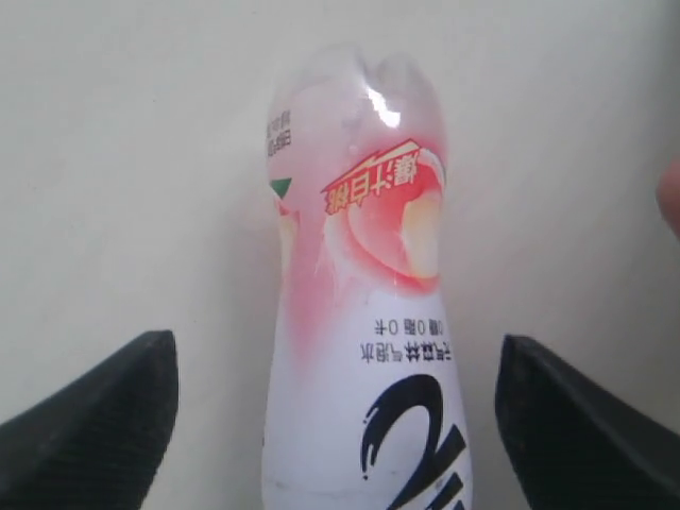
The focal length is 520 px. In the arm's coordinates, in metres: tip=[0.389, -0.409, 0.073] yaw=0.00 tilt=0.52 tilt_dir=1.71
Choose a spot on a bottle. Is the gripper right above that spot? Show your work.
Bottle: at (367, 432)
Going straight down, the gripper lands at: (352, 360)
Error right in the image ≈ 0.004 m
Error up in the image ≈ -0.018 m
Image right, in the arm's axes = (cos(yaw), sin(yaw)) = (cos(0.00), sin(0.00)) = (1.000, 0.000)
Image up, in the arm's axes = (-sin(yaw), cos(yaw)) = (0.000, 1.000)
Move = error right * image right + error up * image up = 0.004 * (1.000, 0.000) + (-0.018) * (0.000, 1.000) = (0.004, -0.018) m
New position = tip + move = (0.389, -0.409) + (0.004, -0.018) = (0.393, -0.427) m
Distance to move = sqrt(0.004^2 + (-0.018)^2) = 0.018 m
Lined up (within 0.02 m)? 0.018 < 0.02, so yes
